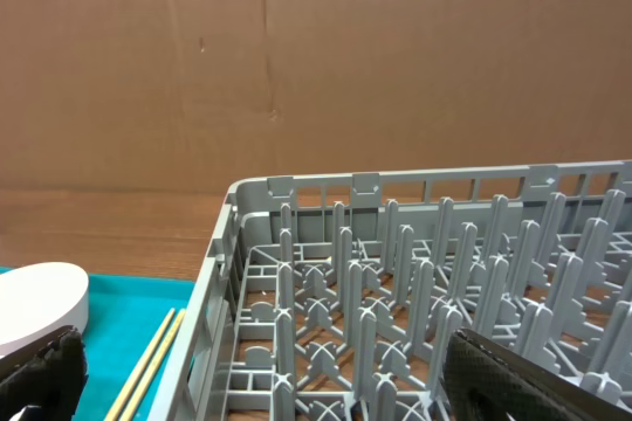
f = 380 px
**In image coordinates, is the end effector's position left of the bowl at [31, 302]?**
nope

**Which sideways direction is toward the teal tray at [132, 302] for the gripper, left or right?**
left

